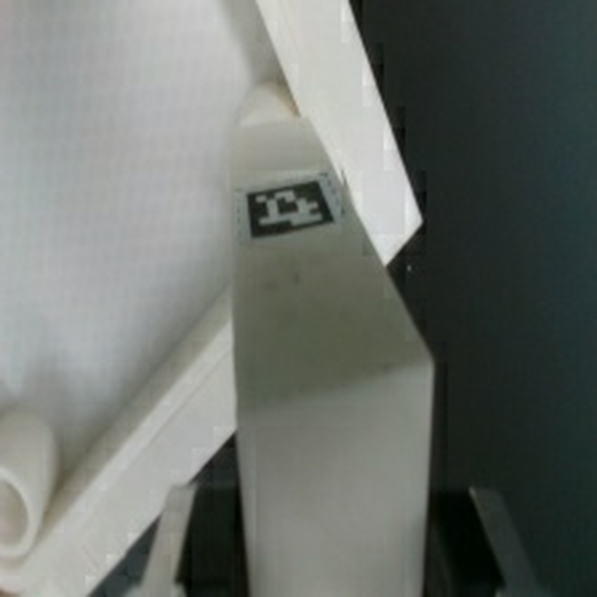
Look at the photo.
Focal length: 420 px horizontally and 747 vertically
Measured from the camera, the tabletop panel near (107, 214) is 19.5 cm away.
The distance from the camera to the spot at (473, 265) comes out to 21.5 cm.
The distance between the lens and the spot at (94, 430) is 22.4 cm.
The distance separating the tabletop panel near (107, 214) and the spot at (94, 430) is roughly 7.1 cm.
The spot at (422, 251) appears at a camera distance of 21.2 cm.
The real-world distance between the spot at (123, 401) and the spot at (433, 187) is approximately 16.8 cm.
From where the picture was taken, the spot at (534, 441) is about 24.6 cm away.
